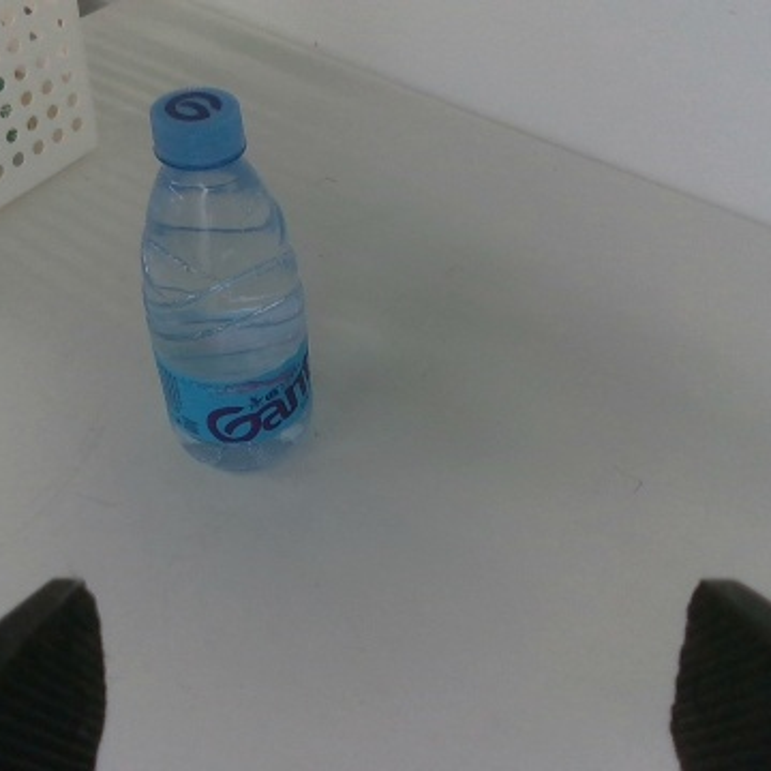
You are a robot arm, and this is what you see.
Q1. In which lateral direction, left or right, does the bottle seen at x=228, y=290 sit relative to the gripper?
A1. left

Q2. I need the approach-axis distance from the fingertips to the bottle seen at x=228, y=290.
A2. 9.6 in

